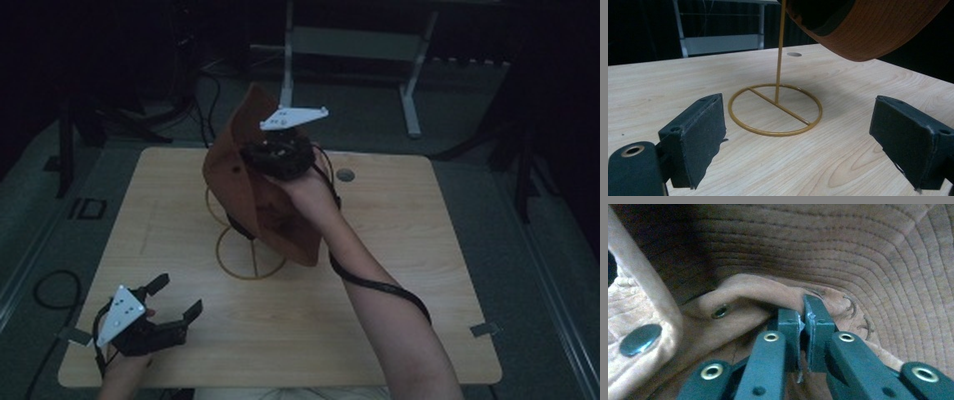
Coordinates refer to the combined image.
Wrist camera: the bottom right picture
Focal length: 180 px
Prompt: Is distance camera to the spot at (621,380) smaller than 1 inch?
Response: No.

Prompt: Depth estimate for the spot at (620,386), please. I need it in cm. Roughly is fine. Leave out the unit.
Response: 7

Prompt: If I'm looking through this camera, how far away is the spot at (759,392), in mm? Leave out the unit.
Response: 52

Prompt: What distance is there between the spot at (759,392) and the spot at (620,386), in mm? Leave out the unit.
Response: 61

